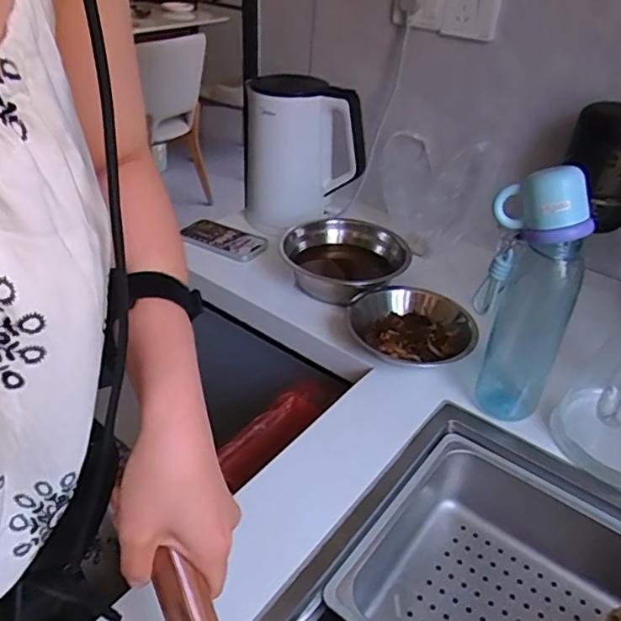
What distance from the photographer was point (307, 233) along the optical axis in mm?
863

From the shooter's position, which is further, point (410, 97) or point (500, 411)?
point (410, 97)

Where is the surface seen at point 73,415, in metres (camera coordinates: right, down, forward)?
(-0.139, 0.061, 0.325)

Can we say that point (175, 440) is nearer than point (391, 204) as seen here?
Yes

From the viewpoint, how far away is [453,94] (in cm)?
89.9

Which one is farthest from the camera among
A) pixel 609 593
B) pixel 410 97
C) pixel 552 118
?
pixel 410 97

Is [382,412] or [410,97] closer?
[382,412]

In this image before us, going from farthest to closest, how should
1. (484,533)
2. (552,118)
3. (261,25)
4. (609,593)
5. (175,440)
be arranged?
(261,25) → (552,118) → (484,533) → (609,593) → (175,440)

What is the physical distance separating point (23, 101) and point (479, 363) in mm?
576

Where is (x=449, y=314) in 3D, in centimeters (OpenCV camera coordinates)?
(19.3, 0.5, 76.9)

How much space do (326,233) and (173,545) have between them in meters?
0.60

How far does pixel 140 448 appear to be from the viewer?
0.34 meters

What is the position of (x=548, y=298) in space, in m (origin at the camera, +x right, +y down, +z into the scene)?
(0.254, -0.013, 0.592)

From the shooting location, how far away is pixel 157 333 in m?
0.36

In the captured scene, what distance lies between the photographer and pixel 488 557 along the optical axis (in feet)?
2.03

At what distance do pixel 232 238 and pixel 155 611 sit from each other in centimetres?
63.9

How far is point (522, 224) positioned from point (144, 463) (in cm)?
40.8

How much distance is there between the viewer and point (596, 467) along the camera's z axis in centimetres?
58.9

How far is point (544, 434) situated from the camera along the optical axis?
63.1 centimetres

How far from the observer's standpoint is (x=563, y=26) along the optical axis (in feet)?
2.44

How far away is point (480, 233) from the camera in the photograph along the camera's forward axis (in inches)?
35.82

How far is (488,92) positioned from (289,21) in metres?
0.41

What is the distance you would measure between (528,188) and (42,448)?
0.47 metres
